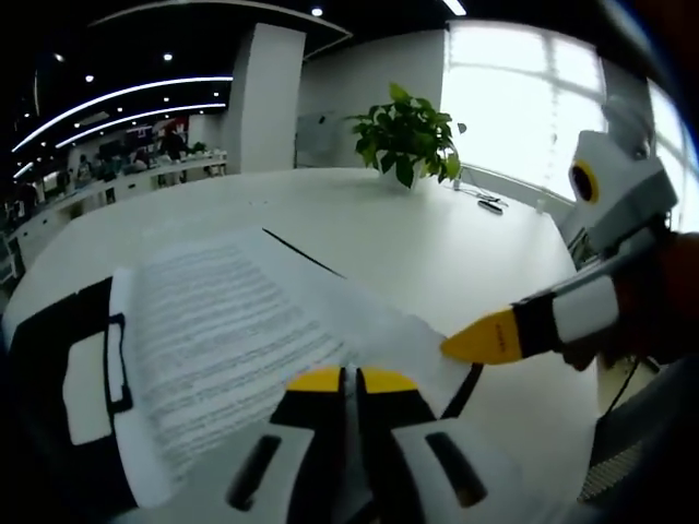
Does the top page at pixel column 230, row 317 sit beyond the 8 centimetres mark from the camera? yes
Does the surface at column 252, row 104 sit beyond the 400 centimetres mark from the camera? no
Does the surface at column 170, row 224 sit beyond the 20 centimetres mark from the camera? yes
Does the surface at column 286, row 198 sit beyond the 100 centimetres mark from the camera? no
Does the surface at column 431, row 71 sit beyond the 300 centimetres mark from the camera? no
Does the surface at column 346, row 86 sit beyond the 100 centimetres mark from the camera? yes
